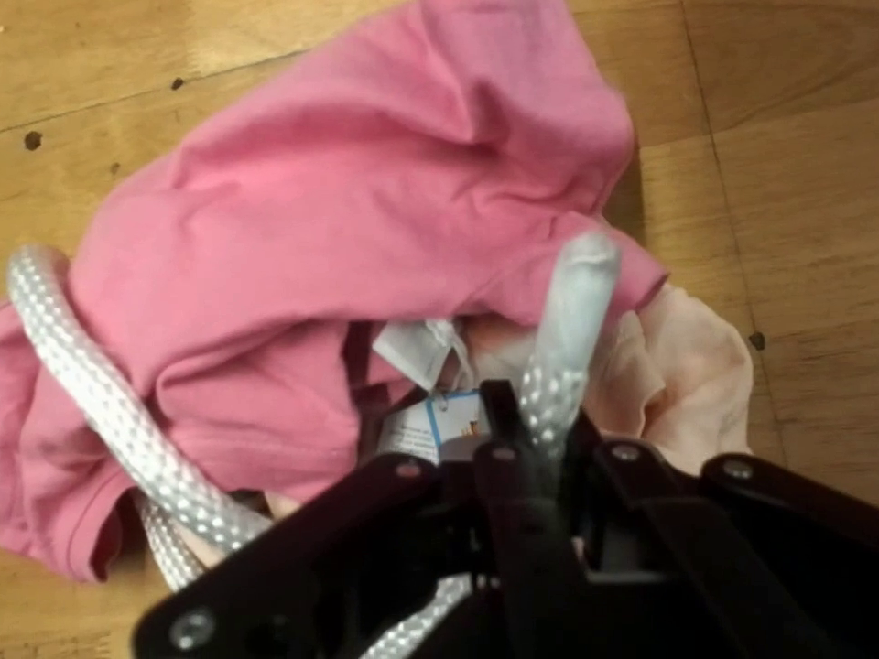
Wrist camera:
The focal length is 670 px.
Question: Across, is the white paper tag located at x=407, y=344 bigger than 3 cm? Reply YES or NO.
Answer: NO.

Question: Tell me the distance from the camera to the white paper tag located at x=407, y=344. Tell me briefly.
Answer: It's 16 cm away.

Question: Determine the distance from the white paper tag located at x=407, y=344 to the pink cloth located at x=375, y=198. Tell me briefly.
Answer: It's about 4 cm.

